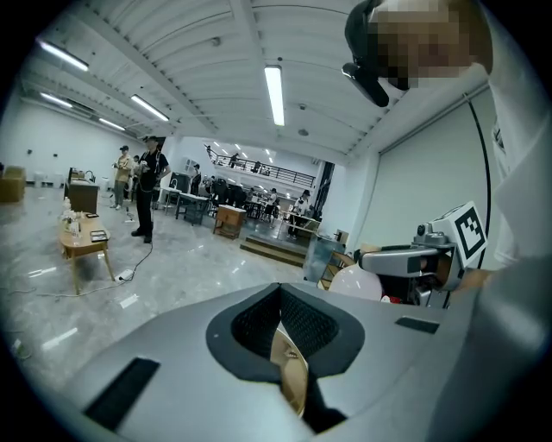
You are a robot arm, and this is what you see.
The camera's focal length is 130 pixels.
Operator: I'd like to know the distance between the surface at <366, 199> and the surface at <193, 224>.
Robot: 406.3 cm
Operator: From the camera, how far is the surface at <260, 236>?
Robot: 328.4 cm
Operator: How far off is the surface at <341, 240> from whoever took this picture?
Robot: 221.0 cm
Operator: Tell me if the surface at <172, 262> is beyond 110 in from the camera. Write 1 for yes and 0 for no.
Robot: 0
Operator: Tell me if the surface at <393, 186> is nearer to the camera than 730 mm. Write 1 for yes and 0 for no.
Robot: 0
